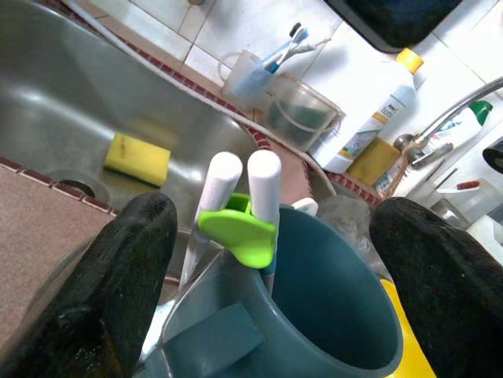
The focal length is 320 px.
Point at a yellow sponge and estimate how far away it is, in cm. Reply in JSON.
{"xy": [140, 159], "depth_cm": 50.5}
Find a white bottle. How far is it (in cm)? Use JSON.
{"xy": [335, 150], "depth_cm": 54.8}
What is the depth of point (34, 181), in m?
0.201
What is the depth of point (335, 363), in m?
0.099
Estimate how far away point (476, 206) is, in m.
0.660
